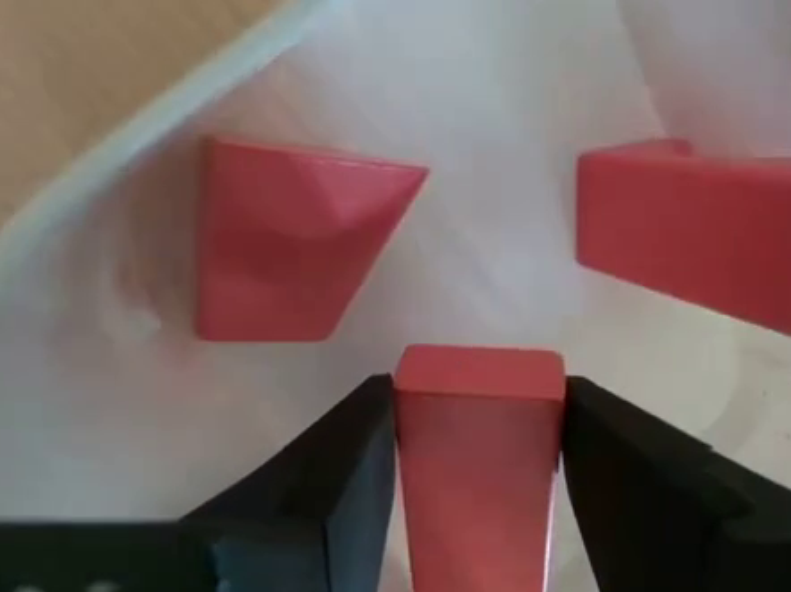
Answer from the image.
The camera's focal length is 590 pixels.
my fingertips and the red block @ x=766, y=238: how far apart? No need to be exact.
roughly 6 cm

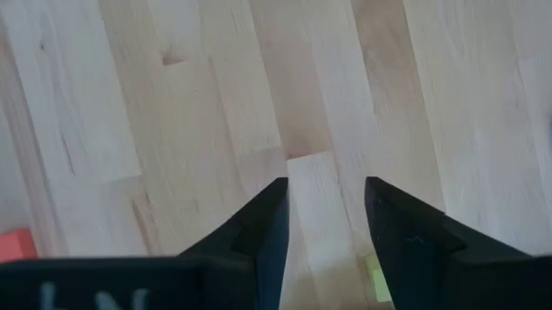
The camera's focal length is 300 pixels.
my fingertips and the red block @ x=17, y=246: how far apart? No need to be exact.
roughly 34 cm

